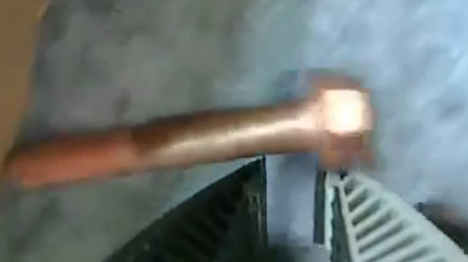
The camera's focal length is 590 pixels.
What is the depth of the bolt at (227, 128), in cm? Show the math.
Real span ~ 6.5 cm
Endpoints: (37, 140), (372, 119)
Span in pixels = sqrt((372 - 37)**2 + (140 - 119)**2) = 336 px
Distance from the camera = focal length * real span / span in pixels = 590 * 6.5 / 336 = 11.4 cm
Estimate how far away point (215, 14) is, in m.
0.102
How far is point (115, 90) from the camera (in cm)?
11.0
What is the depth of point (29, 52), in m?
0.108
